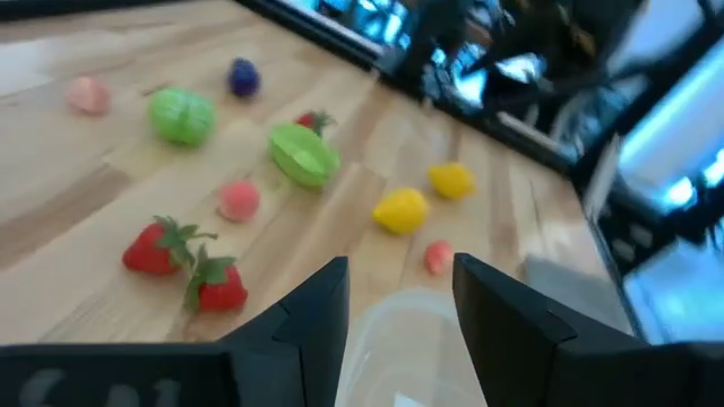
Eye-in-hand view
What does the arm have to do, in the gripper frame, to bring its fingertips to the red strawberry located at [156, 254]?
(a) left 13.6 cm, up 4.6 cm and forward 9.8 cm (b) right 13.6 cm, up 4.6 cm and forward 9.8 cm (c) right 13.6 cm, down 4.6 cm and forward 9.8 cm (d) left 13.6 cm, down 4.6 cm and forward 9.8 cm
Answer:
d
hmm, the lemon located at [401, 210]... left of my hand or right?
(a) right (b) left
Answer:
a
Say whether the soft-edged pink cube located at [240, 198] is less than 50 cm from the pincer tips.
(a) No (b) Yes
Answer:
b
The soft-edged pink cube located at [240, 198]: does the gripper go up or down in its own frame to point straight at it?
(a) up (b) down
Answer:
b
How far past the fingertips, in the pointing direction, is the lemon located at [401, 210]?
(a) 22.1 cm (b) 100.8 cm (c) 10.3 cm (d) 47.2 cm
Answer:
a
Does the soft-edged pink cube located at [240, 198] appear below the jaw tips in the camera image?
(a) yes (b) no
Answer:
b
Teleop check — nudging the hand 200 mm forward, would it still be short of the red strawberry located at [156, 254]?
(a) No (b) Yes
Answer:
a
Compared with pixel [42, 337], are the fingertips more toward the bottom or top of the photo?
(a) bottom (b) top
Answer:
b
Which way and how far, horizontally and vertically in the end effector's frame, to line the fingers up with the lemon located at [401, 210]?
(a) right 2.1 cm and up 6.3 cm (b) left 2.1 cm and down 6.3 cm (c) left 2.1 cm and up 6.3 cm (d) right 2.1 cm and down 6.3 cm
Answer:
d
